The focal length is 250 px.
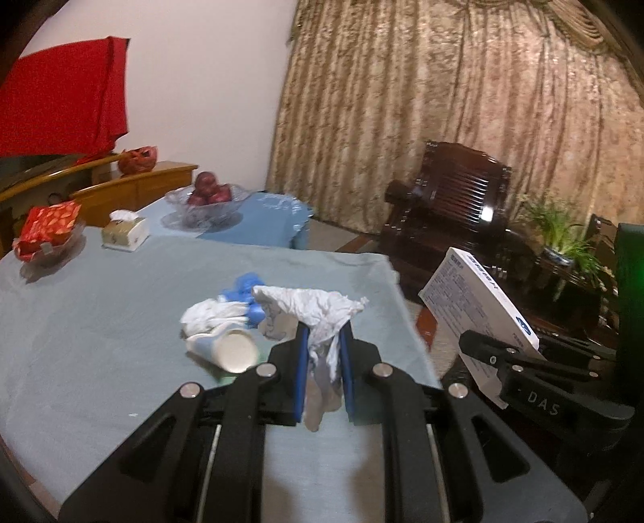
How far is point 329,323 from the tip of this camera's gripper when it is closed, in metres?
0.021

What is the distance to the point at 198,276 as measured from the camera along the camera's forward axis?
1.434 ft

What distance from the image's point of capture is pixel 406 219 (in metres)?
1.363

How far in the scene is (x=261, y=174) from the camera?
8.073 feet

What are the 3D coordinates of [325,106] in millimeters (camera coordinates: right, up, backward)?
(11, 1500, -2014)

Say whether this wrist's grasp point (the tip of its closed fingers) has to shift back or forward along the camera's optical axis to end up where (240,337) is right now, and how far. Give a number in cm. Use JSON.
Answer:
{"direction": "forward", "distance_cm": 12.5}

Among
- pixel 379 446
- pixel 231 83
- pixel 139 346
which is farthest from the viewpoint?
pixel 231 83

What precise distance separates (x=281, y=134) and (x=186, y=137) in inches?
43.33

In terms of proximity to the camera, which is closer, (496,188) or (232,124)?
(496,188)

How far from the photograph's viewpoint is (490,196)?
1466 millimetres

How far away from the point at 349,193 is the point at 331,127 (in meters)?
0.667

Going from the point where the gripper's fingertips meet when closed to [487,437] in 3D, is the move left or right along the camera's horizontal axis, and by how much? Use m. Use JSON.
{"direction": "right", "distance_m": 0.047}

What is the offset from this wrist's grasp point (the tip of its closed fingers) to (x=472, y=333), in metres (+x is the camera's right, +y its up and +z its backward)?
(0.106, -0.014, -0.018)

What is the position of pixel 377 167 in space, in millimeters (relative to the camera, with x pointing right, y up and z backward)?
(479, 856, -2053)

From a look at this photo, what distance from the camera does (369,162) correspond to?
206.5 centimetres

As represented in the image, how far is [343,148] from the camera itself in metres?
2.112

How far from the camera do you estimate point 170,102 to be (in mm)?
1228

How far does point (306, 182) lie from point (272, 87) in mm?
1096

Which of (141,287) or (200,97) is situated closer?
(141,287)

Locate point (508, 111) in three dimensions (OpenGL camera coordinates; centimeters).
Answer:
(148.8, 123.0, -128.1)

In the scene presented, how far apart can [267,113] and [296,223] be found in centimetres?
181.6

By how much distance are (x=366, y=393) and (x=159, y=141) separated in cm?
193.8

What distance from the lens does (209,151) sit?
1756 millimetres

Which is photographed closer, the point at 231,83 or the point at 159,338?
the point at 159,338

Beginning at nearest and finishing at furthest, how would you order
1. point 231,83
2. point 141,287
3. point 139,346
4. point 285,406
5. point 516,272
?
point 285,406, point 139,346, point 141,287, point 516,272, point 231,83

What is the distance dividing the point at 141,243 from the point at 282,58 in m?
2.531

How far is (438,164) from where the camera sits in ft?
5.294
